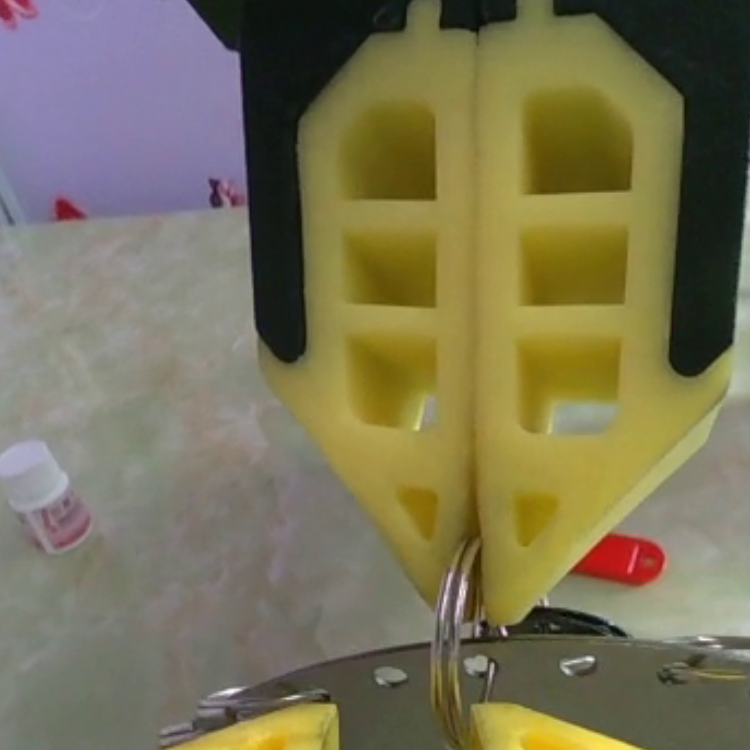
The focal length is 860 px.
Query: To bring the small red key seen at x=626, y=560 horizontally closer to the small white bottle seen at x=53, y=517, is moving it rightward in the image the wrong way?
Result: Yes.
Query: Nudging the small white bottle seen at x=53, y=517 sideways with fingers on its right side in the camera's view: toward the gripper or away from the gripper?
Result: Away from the gripper.
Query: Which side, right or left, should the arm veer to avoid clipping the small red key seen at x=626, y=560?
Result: Left.
